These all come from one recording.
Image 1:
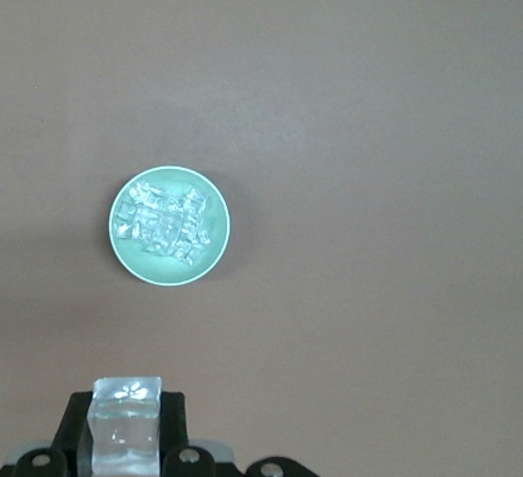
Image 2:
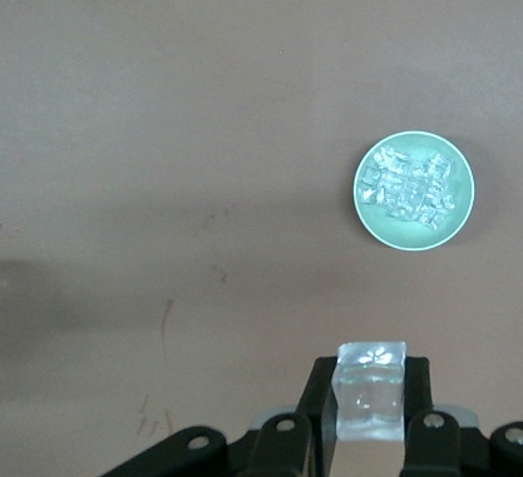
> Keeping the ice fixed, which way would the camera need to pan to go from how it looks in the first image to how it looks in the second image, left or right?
left
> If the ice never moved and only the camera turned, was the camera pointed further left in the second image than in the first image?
yes
